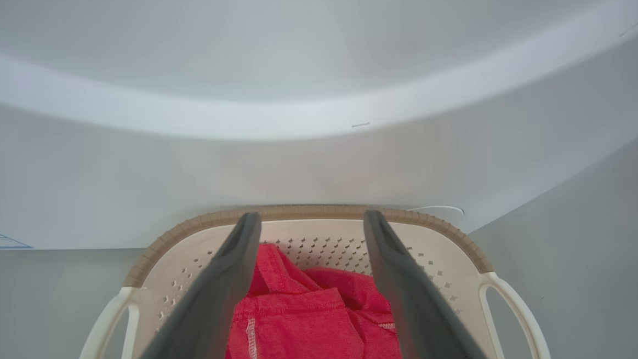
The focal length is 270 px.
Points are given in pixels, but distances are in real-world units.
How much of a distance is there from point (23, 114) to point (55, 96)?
0.024m

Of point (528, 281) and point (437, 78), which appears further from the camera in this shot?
point (528, 281)

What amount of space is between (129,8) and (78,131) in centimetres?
8.5

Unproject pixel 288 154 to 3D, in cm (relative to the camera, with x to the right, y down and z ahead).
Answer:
(-2.0, -1.6, 17.5)

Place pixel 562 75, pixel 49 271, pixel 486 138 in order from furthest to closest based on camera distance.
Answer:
pixel 49 271, pixel 486 138, pixel 562 75

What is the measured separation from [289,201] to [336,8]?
15.2 centimetres

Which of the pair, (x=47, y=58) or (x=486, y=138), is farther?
(x=486, y=138)

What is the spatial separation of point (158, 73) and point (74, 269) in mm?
325

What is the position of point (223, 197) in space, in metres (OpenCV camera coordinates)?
(-0.076, 0.015, 0.210)

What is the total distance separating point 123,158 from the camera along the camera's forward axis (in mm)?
162

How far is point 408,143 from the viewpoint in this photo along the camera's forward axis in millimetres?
166

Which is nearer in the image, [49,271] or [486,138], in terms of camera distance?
[486,138]

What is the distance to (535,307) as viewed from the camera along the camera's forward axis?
40.1 centimetres

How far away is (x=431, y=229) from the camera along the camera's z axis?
0.234 m

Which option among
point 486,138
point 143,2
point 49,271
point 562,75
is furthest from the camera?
point 49,271

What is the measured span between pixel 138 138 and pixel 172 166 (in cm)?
2.9

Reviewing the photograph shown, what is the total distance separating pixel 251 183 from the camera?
19.7 centimetres

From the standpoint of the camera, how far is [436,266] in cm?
24.4

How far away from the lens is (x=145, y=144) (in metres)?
0.155

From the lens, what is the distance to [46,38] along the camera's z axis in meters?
0.099

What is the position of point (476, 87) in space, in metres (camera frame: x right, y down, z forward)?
(0.082, -0.048, 0.138)

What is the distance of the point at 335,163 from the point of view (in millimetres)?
184
